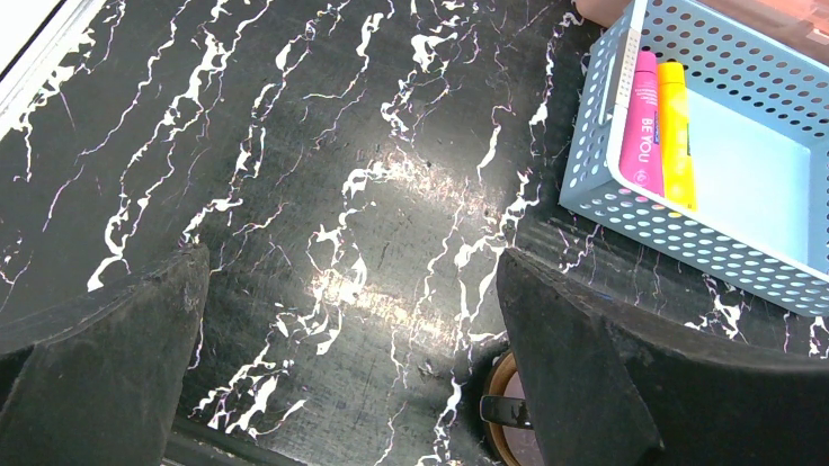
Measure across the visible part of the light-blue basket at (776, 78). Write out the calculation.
True span ≈ 21.8 cm
Edges: (681, 260), (781, 44)
Apparent span = √((781 - 681)² + (260 - 44)²) = 238 px
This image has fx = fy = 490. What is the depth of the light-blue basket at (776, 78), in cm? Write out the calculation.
Depth = focal length · true span / apparent span = 490 · 21.8 / 238 = 44.9 cm
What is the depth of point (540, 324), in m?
0.115
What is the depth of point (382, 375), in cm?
35.7
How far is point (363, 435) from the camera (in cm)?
34.2
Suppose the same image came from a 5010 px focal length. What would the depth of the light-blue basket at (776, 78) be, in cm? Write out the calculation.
Depth = focal length · true span / apparent span = 5010 · 21.8 / 238 = 458.9 cm
